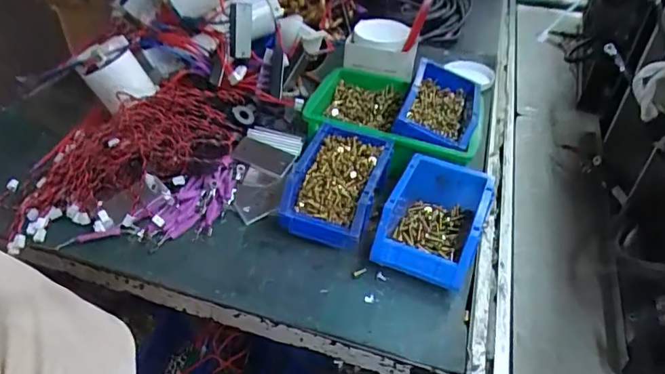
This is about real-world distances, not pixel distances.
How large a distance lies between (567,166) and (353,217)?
435mm

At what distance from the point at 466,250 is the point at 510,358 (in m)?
0.123

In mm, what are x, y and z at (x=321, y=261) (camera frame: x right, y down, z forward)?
(-13, 89, 577)

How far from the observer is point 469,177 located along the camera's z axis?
61.3 centimetres

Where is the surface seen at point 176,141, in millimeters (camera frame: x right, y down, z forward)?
(-197, -57, 609)

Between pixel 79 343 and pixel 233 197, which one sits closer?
pixel 79 343

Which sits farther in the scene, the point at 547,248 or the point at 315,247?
the point at 547,248

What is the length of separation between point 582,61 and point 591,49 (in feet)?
0.100

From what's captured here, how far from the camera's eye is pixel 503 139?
875mm

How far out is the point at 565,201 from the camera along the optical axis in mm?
726

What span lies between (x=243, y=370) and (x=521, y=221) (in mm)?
516

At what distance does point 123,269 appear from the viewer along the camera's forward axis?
21.30 inches

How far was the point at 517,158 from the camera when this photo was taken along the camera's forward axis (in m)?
0.841

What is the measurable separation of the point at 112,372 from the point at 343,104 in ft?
1.899

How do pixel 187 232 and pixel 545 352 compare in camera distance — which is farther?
pixel 187 232

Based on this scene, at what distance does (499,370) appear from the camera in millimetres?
508

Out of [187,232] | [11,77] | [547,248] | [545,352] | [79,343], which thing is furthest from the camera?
[11,77]

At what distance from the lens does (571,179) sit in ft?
2.490

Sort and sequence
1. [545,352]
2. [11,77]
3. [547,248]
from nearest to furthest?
[545,352], [547,248], [11,77]

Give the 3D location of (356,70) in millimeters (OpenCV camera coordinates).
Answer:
(41, -197, 815)

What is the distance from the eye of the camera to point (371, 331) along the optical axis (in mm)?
508

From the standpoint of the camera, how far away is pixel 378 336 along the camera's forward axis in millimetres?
504

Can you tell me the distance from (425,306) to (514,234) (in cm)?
21.1
